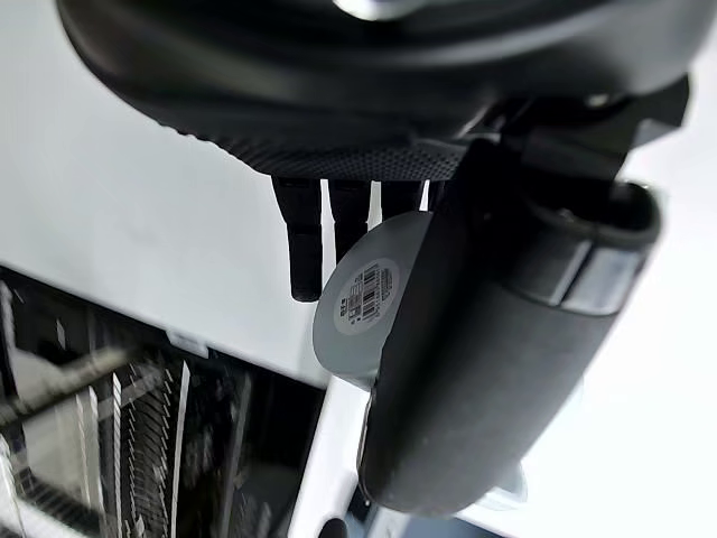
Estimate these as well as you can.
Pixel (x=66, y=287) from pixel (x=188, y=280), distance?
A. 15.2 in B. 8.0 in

B

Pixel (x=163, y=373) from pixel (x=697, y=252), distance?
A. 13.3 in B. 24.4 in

B

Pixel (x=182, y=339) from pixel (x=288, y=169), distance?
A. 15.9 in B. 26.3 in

A

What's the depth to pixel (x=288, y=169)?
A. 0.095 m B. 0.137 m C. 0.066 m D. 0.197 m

A

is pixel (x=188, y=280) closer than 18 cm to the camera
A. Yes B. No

B

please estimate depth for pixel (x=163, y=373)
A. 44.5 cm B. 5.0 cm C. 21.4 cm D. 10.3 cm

A

